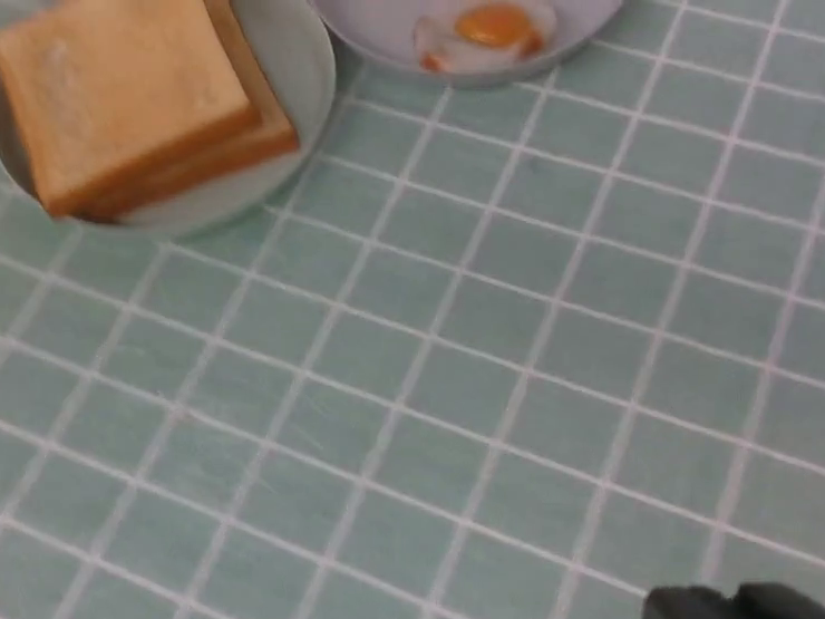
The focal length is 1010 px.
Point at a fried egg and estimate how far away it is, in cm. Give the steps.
Location: (479, 35)
Endpoints: (413, 36), (552, 36)
Span in the image = 552 − 413 = 139 px
Physical span ≈ 7.4 cm
Distance = focal length × physical span ÷ span in the image = 1010 × 7.4 ÷ 139 = 53.8 cm
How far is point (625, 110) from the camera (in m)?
0.530
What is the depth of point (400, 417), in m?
0.466
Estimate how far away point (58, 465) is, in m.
0.478
